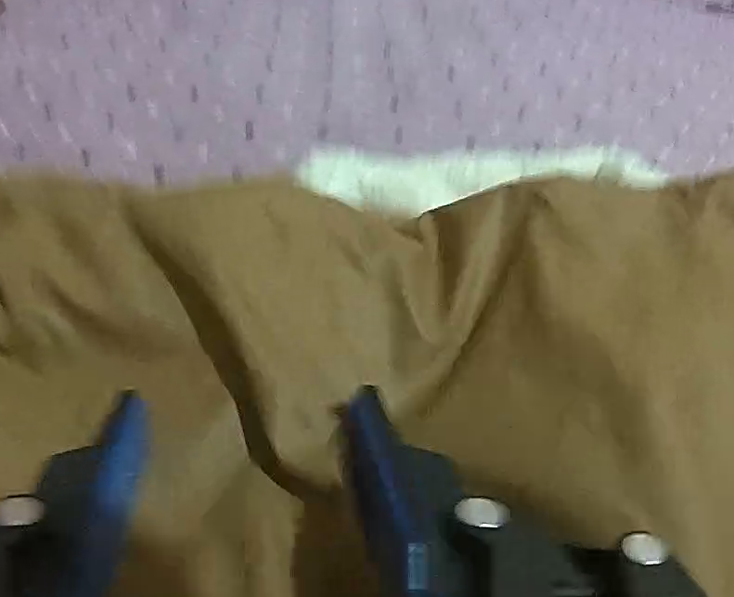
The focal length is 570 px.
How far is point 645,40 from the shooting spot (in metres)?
0.598

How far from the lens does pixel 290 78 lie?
0.446m

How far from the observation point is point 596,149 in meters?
0.422

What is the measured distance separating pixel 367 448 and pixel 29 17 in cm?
66.2

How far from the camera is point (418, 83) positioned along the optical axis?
1.496ft

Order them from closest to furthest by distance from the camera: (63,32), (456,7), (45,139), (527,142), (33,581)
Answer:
(33,581)
(45,139)
(527,142)
(63,32)
(456,7)

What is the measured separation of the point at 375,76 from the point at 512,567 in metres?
0.445

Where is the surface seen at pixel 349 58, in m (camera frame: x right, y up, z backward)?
(-0.009, 0.206, -0.473)

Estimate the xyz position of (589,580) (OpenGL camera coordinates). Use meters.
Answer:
(0.034, -0.040, -0.072)

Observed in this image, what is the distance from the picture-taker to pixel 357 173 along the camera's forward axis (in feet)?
0.972

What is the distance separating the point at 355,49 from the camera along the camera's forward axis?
0.487 metres

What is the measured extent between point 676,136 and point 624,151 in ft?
0.276

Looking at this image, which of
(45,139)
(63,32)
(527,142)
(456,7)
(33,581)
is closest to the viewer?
(33,581)

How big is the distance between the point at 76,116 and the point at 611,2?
0.683 metres

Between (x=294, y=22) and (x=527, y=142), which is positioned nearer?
(x=527, y=142)

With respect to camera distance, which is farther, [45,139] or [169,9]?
[169,9]

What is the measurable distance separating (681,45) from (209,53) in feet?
1.914

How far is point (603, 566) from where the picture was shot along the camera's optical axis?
0.074 metres

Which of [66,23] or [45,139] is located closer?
[45,139]

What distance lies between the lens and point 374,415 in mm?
109

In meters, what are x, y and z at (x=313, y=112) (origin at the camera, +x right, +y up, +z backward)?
(-0.037, 0.137, -0.413)

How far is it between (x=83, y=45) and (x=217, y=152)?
0.240 meters

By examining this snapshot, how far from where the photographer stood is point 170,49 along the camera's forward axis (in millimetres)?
467
